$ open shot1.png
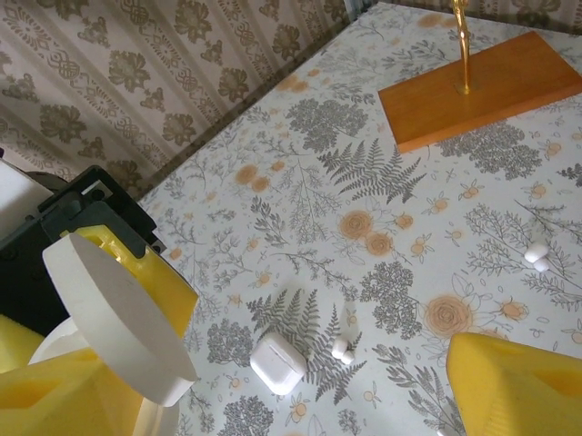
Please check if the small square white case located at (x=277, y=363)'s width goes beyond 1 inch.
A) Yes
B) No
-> A
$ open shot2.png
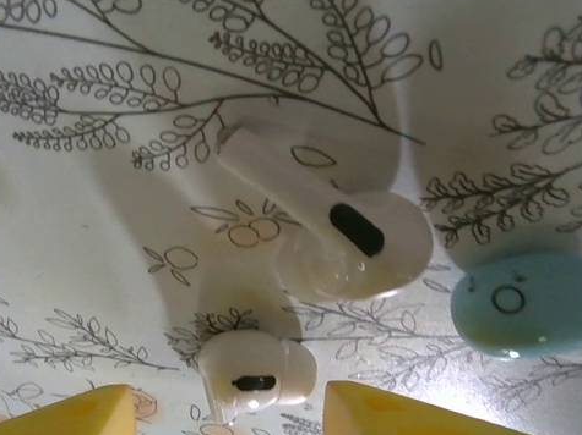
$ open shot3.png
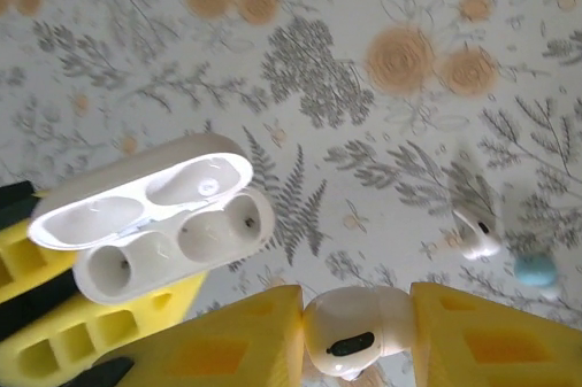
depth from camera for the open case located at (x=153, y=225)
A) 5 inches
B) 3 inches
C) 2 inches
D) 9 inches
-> A
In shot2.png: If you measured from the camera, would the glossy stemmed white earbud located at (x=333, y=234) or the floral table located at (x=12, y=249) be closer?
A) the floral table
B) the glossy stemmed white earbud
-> B
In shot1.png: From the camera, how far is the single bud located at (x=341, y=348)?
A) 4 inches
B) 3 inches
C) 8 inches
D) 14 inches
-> D
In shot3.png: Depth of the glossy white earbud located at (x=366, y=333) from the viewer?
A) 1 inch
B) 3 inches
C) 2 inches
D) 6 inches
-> B
